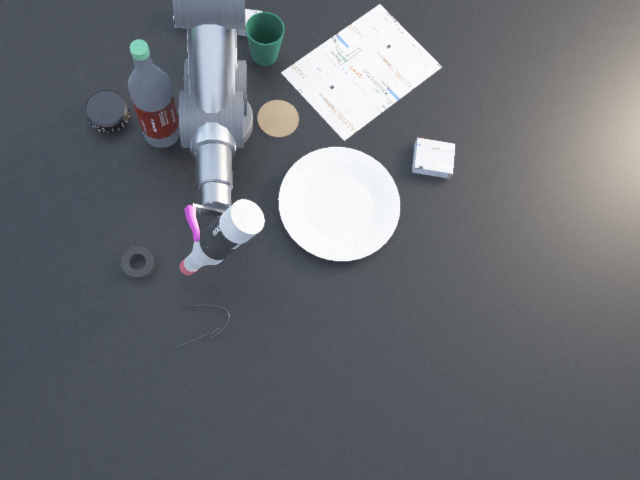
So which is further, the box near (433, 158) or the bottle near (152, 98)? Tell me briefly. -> The box is deeper.
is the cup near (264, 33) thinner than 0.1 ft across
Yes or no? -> no
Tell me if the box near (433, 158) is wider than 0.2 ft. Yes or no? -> yes
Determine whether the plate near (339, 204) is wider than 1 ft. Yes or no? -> no
